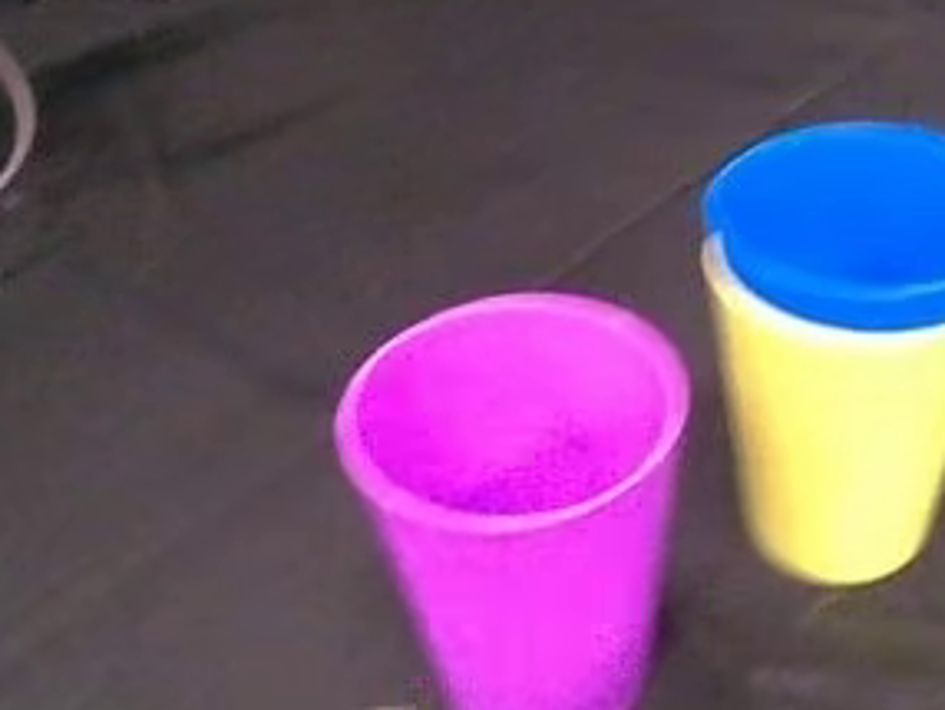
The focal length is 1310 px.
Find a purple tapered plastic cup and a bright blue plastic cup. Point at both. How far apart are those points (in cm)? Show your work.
Purple tapered plastic cup: pixel (520, 523), depth ≈ 21.9 cm
Bright blue plastic cup: pixel (867, 232), depth ≈ 30.3 cm
Gap in the image plane ≈ 9.3 cm
Depth gap = 30.3 - 21.9 = 8.4 cm
Distance = sqrt(gap in the image plane^2 + depth gap^2) = sqrt(9.3^2 + 8.4^2) = 12.5 cm
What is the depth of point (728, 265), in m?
0.269
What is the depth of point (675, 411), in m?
0.242
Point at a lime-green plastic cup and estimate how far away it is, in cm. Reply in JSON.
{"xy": [847, 437], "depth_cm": 27.0}
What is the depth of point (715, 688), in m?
0.288
